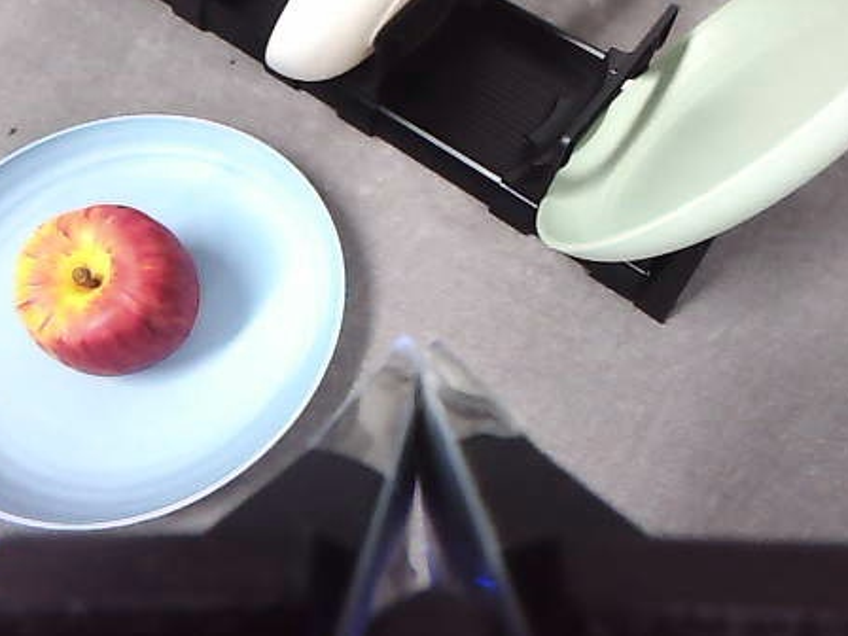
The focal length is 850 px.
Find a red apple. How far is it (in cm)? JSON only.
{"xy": [106, 290], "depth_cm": 34.2}
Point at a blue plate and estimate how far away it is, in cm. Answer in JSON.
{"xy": [256, 247], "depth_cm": 41.8}
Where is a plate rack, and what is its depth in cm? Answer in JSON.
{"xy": [462, 86], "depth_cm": 47.2}
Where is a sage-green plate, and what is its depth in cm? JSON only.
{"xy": [765, 86], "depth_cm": 38.9}
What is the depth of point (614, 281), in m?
0.41
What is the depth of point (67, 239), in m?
0.35
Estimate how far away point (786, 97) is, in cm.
36.2
